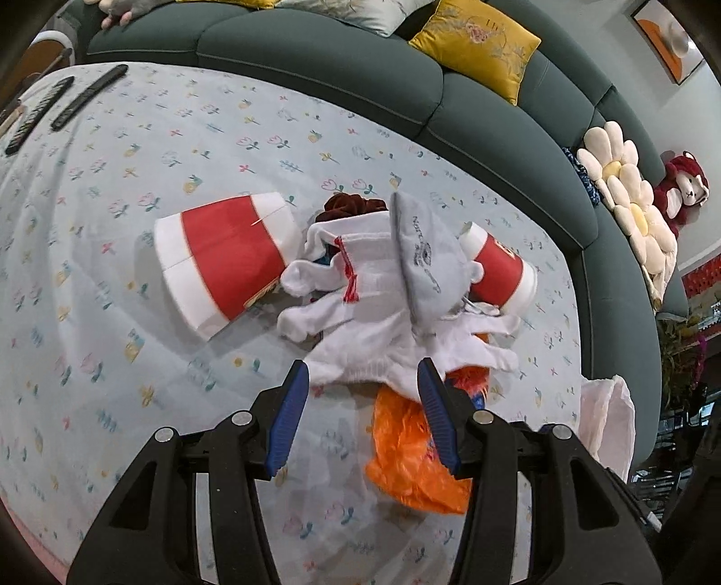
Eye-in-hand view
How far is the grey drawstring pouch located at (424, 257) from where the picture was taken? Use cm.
It's 16.0 centimeters away.
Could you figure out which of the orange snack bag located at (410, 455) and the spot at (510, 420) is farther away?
That would be the spot at (510, 420).
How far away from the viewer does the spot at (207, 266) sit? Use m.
0.143 meters or so.
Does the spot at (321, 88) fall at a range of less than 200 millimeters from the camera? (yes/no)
No
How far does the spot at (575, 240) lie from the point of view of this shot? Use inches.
28.3 inches or so.
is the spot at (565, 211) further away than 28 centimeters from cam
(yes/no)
Yes
